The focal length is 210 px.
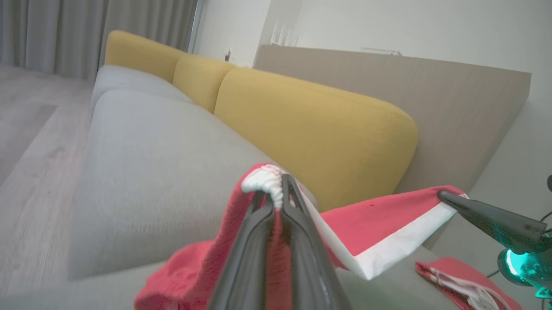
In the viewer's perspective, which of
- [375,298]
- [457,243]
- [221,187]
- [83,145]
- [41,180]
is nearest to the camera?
[375,298]

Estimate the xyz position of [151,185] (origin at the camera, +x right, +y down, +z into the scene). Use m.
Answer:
(-0.237, 0.040, 0.398)

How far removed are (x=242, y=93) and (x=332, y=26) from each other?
892mm

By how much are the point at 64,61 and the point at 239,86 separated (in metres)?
2.62

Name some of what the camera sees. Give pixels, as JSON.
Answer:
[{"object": "garment", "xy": [371, 219]}]

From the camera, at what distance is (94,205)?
344 mm

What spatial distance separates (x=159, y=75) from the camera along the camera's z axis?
2.18 m

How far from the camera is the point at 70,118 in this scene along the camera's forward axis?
1.37m

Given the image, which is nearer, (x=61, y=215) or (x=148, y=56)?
(x=61, y=215)

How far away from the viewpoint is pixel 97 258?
0.31 meters

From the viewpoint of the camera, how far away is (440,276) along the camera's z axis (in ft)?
1.13

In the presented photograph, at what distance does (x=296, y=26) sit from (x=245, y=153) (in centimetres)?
154.5

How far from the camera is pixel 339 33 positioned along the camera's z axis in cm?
142.6

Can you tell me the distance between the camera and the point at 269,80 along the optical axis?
40.47 inches

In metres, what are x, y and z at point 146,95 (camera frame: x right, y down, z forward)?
(-0.663, -0.355, 1.069)

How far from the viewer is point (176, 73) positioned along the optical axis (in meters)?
2.15

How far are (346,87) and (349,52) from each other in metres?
0.17

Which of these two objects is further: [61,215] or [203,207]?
[61,215]
